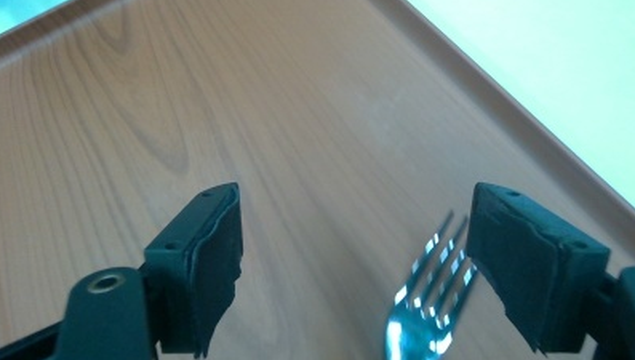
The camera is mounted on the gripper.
How far does the camera sit from the surface at (130, 204)? No need to be exact. 18 centimeters
In this picture, how far from the camera is the surface at (157, 77)? No need to be exact. 21 centimeters
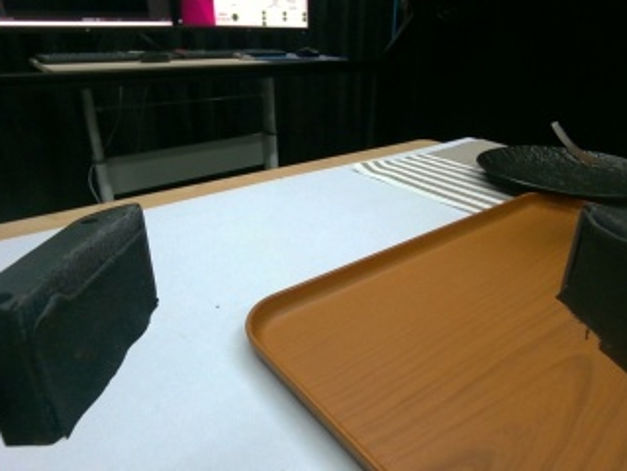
How far does the camera sit from the surface at (504, 295)? No need to be exact. 30 centimeters
In this picture, how far from the camera is the surface at (504, 93)? No need to be exact. 94 centimeters
